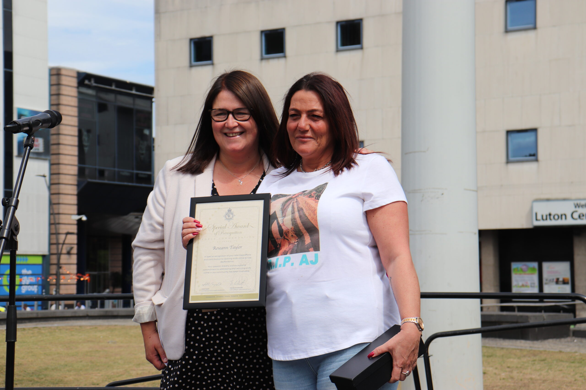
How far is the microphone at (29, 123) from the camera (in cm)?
355.7
